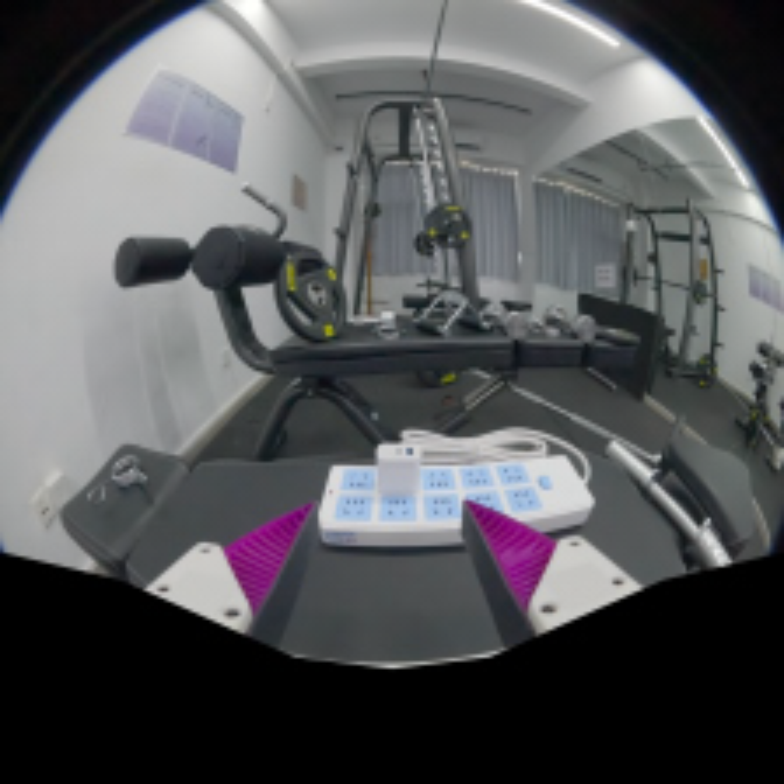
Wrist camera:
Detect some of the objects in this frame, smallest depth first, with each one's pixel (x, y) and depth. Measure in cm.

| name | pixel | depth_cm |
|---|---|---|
| white power strip | [544, 495] | 28.9 |
| white power adapter | [397, 463] | 29.4 |
| black weight bench | [229, 260] | 50.6 |
| silver dumbbell | [516, 323] | 77.7 |
| black weight plate | [313, 299] | 80.1 |
| silver dumbbell | [554, 316] | 92.7 |
| black weight plate | [449, 225] | 179.0 |
| black weight plate | [435, 379] | 204.6 |
| gray curtain | [491, 201] | 373.8 |
| gray curtain | [575, 232] | 379.2 |

